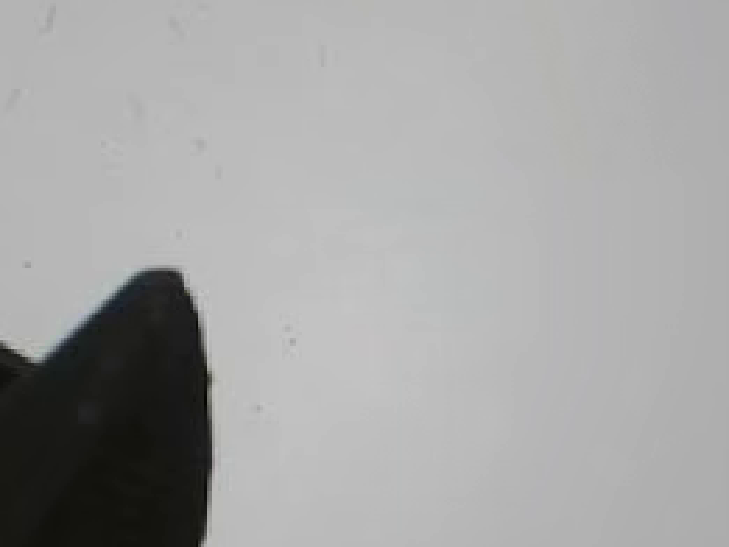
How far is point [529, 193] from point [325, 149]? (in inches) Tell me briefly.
approx 2.5in
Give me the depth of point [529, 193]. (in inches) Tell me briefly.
15.7in or so.
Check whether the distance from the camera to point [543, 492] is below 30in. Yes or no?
yes
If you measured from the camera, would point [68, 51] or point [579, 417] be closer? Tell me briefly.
Point [579, 417] is the nearer one.
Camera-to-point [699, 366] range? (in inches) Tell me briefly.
That's 14.5in.
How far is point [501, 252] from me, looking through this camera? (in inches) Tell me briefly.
15.3in from the camera.
